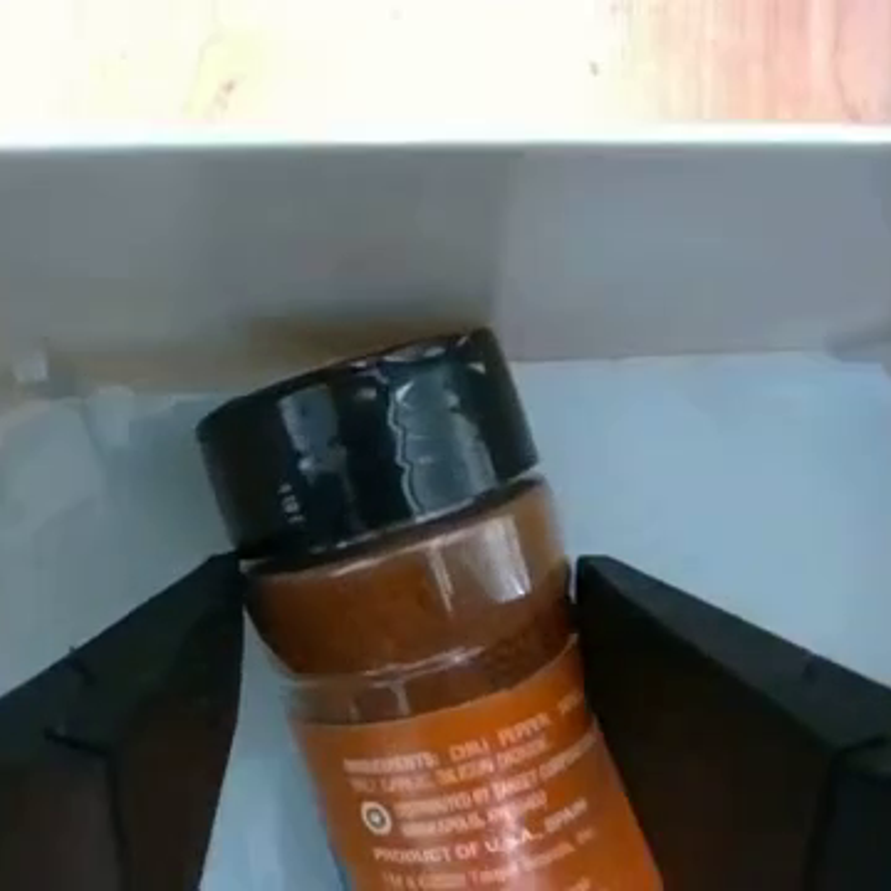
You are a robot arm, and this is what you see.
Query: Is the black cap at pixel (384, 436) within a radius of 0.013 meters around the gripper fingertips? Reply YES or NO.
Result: NO
